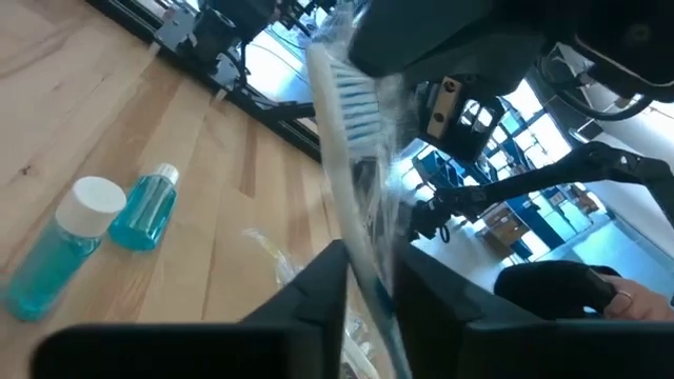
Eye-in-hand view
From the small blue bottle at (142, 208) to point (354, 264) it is 23.6 cm.
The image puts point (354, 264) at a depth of 8.9 cm.
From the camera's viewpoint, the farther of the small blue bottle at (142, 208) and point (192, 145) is point (192, 145).
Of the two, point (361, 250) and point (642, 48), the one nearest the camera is point (361, 250).
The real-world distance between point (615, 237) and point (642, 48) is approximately 479.8 cm.
